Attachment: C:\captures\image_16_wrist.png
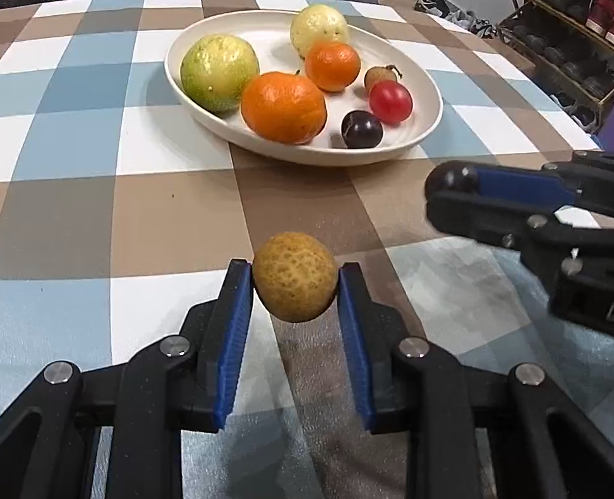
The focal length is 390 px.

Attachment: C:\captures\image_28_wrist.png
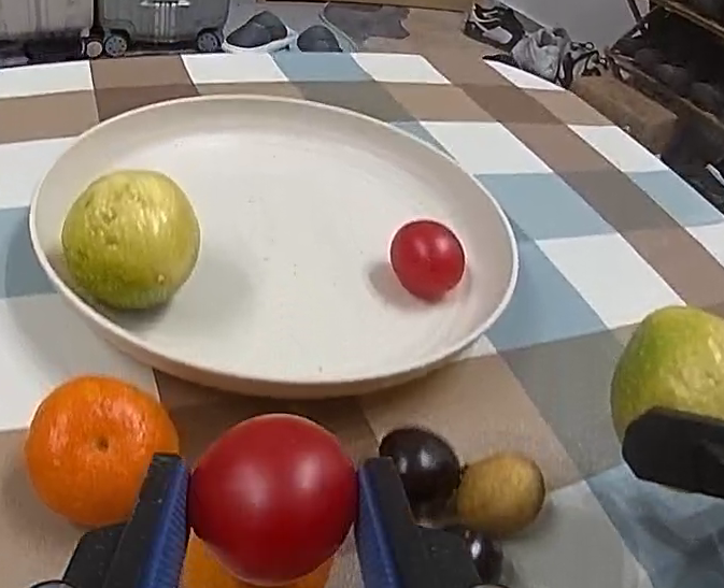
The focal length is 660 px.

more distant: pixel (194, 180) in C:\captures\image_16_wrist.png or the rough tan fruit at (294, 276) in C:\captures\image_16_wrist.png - Pixel (194, 180) in C:\captures\image_16_wrist.png.
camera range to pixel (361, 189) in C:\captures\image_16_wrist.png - 248 millimeters.
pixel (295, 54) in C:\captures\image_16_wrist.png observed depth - 335 millimeters.
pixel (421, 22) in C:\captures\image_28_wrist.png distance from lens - 3074 millimeters.
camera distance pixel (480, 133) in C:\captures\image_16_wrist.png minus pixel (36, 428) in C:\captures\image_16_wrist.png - 271 millimeters.
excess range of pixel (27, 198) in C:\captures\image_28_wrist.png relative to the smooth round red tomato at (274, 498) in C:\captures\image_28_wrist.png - 215 millimeters.
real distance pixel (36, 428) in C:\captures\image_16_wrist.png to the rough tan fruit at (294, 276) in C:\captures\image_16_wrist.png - 76 millimeters.
